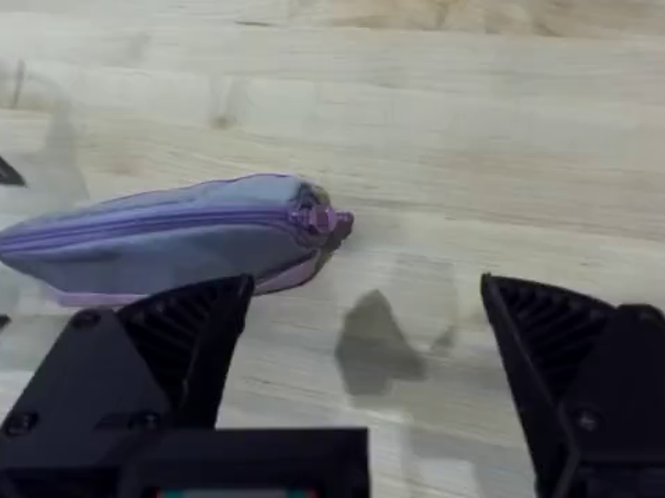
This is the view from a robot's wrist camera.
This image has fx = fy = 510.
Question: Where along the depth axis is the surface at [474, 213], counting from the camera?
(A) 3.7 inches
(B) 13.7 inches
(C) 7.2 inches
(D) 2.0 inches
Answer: (B)

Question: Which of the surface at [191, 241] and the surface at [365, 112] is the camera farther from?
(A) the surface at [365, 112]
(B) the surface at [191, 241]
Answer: (A)

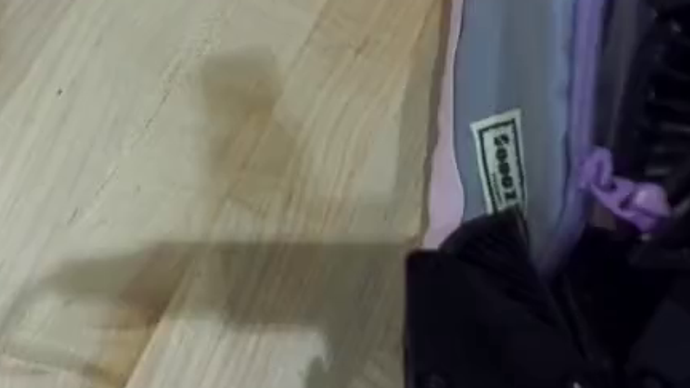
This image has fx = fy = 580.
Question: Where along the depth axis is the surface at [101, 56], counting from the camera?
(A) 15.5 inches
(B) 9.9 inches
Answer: (B)

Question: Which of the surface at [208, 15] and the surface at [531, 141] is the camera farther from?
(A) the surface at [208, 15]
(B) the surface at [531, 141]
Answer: (A)

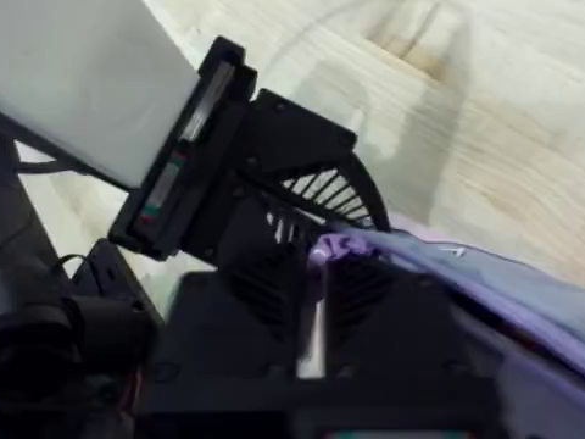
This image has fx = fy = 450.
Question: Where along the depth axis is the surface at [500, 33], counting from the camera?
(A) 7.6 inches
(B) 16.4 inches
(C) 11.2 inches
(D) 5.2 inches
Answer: (C)

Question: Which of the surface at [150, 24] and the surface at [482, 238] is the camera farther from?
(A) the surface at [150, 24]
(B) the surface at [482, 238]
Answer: (B)

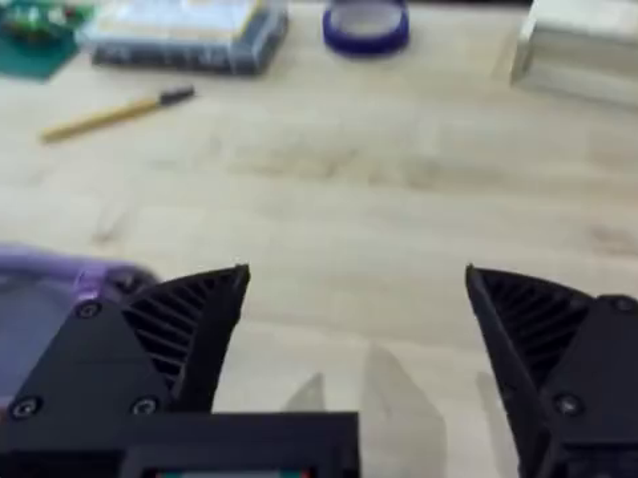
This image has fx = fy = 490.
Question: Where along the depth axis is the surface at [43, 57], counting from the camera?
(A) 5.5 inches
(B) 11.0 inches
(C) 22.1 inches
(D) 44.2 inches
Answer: (C)

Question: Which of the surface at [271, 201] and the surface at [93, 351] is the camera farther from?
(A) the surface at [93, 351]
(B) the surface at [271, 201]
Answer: (B)

